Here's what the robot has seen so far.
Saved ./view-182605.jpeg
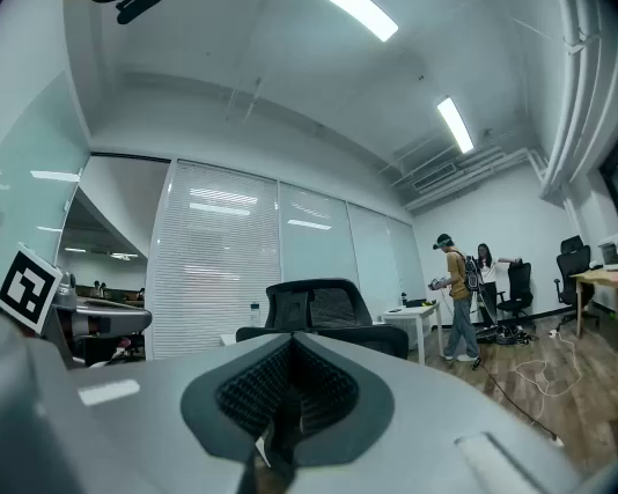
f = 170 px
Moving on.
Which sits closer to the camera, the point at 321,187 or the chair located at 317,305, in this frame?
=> chair located at 317,305
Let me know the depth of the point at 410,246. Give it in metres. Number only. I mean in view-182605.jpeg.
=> 3.28
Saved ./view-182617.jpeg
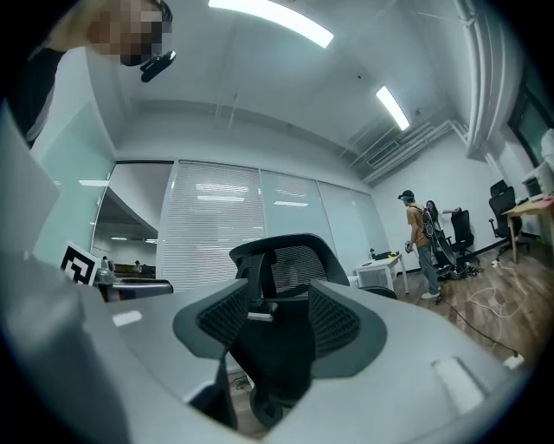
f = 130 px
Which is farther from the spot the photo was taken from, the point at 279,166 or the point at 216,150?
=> point at 279,166
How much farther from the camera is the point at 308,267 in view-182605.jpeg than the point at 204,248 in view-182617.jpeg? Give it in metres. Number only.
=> 0.64
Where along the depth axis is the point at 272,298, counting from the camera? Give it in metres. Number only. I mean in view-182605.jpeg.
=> 0.56
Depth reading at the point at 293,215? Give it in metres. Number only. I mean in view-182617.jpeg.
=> 1.77
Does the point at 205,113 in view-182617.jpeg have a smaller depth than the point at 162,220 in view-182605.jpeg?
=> no
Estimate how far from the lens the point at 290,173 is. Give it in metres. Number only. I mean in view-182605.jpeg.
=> 2.04
